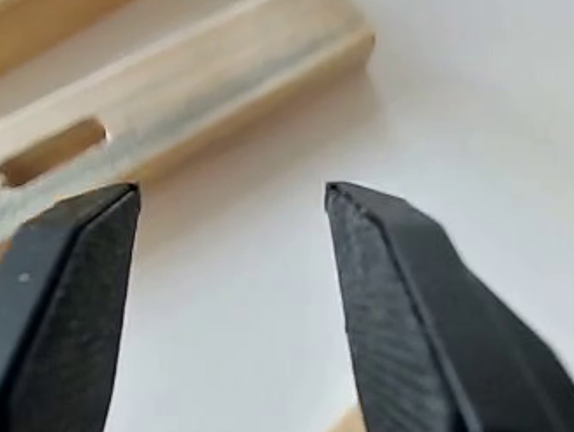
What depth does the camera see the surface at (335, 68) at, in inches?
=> 6.6 inches
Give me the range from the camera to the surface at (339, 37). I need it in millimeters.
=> 163 millimeters
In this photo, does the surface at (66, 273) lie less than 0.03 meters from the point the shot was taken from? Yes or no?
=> No
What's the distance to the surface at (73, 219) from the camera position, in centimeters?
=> 7.6 centimeters
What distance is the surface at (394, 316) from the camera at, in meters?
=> 0.068 meters
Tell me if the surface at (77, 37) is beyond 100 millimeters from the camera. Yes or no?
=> Yes
